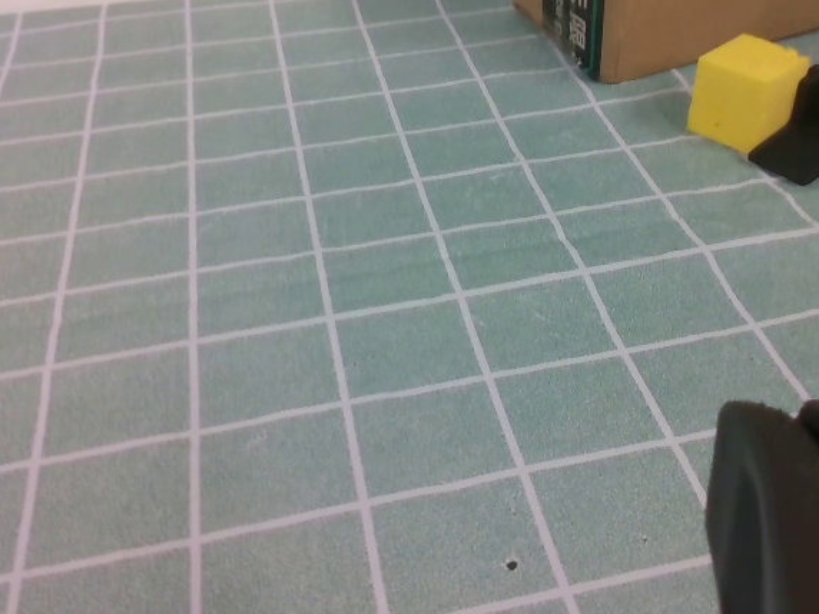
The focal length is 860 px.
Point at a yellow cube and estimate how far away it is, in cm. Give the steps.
Pixel: (749, 78)
Endpoints: (722, 143), (763, 41)
Span in the image = sqrt((763 - 722)^2 + (143 - 41)^2) = 110 px
Real span: about 4.9 cm
Distance from the camera = focal length * real span / span in the image = 860 * 4.9 / 110 = 38.3 cm
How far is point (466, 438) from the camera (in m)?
0.278
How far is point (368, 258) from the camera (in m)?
0.355
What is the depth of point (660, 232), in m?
0.355
